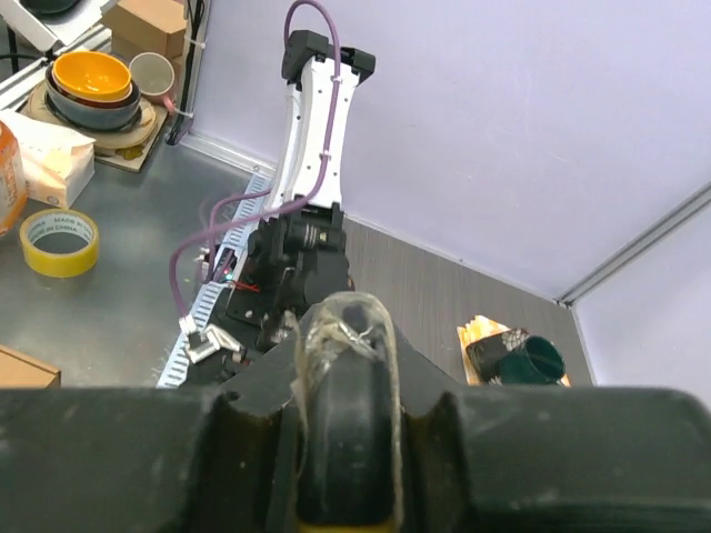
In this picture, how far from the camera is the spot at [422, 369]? In camera coordinates, the spot at [422, 369] has a depth of 3.5 in.
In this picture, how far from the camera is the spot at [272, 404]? In camera coordinates, the spot at [272, 404] has a depth of 2.7 in.
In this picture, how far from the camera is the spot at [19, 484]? In camera coordinates, the spot at [19, 484] has a depth of 1.2 in.
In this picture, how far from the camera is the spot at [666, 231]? In camera coordinates, the spot at [666, 231] has a depth of 36.8 in.
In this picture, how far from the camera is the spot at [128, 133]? In camera coordinates, the spot at [128, 133] has a depth of 30.3 in.
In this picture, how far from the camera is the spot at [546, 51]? In camera coordinates, the spot at [546, 51] has a depth of 28.6 in.
